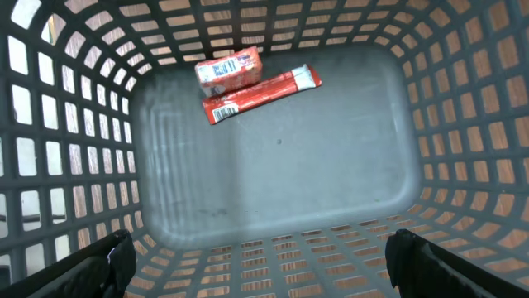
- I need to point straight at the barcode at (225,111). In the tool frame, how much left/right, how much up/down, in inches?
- left 2.0 inches and down 1.4 inches
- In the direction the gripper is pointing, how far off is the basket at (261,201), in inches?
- 8.2 inches
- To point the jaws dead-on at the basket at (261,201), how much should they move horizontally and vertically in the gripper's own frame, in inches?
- left 0.2 inches and down 5.4 inches
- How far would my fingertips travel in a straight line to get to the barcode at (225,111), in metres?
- 0.265 metres
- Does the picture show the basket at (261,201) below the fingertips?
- no
